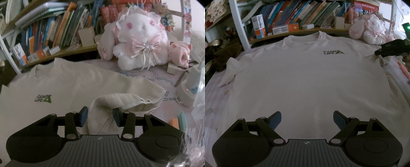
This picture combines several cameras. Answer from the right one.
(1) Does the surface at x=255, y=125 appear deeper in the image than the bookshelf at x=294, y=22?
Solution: no
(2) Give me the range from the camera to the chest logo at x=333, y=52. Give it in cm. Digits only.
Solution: 34.1
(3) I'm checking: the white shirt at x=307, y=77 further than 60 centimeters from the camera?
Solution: no
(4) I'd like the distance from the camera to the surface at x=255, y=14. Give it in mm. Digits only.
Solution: 402
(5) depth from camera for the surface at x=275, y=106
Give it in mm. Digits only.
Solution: 200
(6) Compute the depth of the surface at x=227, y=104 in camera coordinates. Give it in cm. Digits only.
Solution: 20.5
